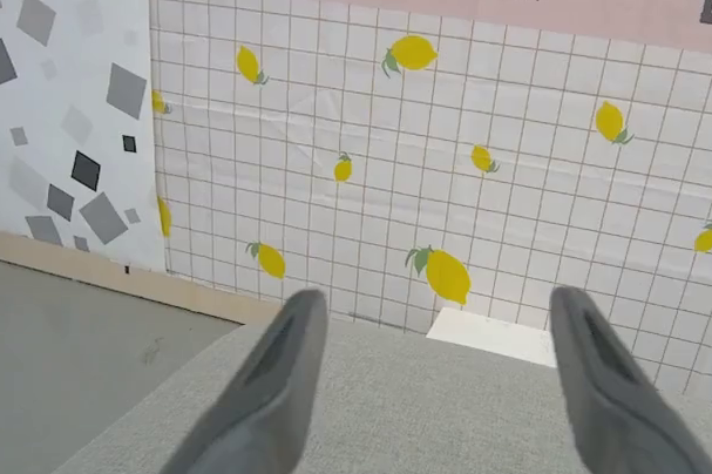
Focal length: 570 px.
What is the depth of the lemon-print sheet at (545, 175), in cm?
88.5
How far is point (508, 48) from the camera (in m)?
0.812
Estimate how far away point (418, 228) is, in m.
0.952
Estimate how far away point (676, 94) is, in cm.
78.4
